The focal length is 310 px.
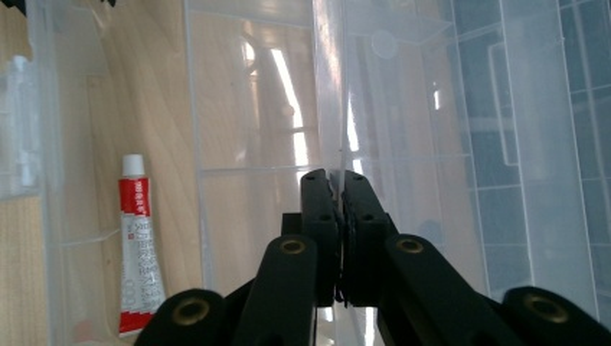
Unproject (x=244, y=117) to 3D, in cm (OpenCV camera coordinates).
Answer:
(-5.6, -5.1, 29.0)

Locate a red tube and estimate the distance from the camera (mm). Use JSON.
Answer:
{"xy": [136, 244], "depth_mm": 226}

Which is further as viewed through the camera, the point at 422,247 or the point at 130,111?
the point at 130,111

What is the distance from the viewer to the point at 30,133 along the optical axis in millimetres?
143

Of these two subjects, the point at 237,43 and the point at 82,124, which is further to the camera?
the point at 237,43

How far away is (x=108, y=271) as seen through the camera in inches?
9.31

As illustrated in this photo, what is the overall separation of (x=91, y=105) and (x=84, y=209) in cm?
8.0

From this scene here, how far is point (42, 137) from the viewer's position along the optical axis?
0.146 metres

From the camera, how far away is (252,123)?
29.2 cm

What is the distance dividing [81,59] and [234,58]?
0.394ft

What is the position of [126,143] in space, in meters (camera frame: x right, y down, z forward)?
(-0.143, -0.023, 0.249)

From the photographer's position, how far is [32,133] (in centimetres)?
14.3

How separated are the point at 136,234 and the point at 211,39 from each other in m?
0.179

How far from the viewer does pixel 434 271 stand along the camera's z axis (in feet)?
0.207

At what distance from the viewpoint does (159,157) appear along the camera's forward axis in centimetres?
25.7

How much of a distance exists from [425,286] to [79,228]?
0.257m

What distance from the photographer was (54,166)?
0.502 ft

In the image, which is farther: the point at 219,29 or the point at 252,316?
the point at 219,29
